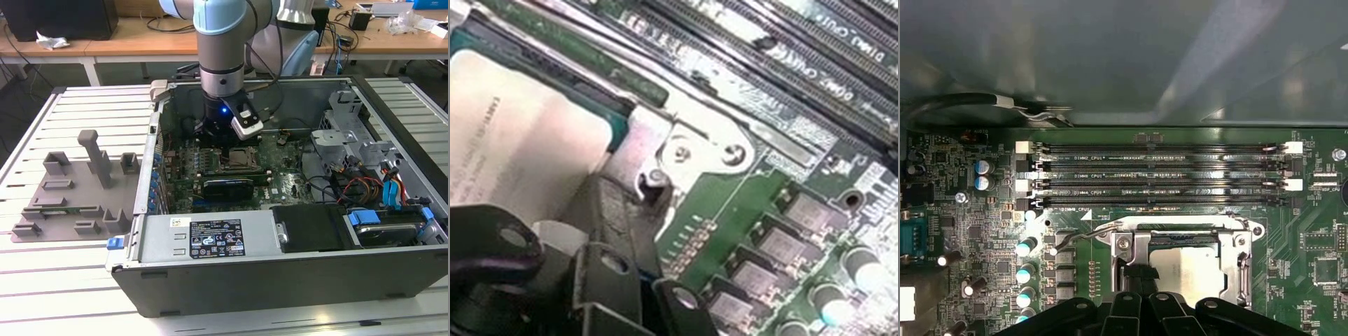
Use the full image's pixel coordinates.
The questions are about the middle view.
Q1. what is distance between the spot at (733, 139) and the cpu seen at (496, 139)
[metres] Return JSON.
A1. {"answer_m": 0.05}

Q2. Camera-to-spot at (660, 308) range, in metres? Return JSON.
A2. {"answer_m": 0.12}

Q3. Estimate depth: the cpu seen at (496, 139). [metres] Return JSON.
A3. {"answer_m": 0.15}

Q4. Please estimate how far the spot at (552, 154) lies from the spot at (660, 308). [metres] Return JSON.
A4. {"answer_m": 0.05}

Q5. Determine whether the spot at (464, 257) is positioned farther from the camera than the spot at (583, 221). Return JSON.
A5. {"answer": false}

